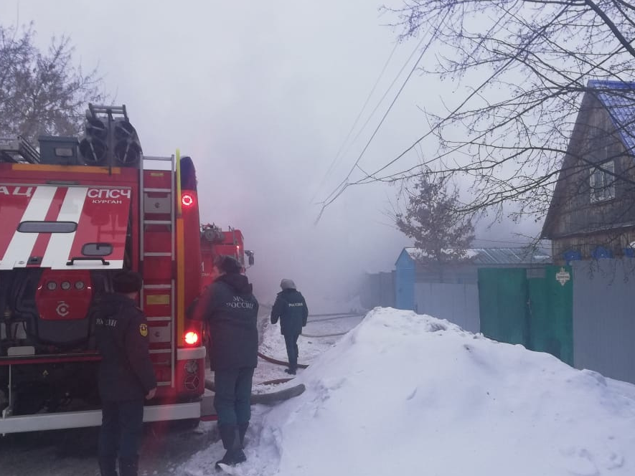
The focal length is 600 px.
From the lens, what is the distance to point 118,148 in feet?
19.4

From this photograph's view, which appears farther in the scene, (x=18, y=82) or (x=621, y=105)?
(x=18, y=82)

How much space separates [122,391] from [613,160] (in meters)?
4.55

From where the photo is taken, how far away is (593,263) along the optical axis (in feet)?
28.7

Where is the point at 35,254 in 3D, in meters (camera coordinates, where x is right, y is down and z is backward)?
(-2.16, 0.13, -4.75)

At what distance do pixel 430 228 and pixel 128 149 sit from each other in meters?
3.31

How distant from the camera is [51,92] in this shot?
48.7ft

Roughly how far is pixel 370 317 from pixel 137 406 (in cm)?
469

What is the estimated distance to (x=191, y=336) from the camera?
559 cm

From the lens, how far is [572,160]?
5.25 metres

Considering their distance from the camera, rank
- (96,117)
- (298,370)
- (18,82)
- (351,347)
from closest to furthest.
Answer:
(96,117) → (351,347) → (298,370) → (18,82)

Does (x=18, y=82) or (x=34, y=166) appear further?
(x=18, y=82)

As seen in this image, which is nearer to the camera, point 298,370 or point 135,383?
point 135,383

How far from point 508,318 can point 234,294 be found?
24.5 ft

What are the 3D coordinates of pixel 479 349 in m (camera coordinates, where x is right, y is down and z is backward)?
(1.62, 1.12, -5.94)

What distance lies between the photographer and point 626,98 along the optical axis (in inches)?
185

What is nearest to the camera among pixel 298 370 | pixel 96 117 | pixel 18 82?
pixel 96 117

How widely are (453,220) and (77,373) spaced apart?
3.74 metres

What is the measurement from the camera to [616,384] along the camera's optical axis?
27.6ft

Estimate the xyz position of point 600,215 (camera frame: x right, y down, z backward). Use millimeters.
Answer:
(2763, -220, -5770)

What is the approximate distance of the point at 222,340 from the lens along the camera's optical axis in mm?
5370

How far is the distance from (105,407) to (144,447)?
150 cm

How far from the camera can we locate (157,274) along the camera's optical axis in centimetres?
556
